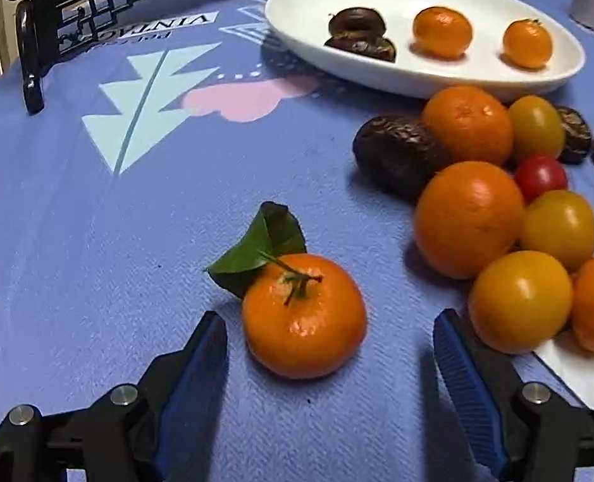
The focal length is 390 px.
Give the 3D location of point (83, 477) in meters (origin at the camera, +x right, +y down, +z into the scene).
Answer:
(-0.079, 0.086, 0.106)

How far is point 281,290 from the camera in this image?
116mm

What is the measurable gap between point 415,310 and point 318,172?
0.278 feet

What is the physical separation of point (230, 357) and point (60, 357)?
2.96 inches

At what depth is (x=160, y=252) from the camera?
0.544 feet

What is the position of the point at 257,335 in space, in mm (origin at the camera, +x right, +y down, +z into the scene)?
(-12, 28, 115)

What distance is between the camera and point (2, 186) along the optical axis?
207 mm

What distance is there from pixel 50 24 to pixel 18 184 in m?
0.20

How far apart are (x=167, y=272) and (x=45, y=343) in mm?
67

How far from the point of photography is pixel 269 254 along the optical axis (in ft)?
0.40

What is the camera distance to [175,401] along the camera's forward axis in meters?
0.08

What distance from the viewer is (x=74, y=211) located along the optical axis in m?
0.19

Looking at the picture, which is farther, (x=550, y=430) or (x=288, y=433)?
(x=288, y=433)

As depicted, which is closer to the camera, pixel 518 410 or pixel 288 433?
pixel 518 410

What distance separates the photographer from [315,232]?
6.57 inches

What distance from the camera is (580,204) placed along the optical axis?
0.408ft
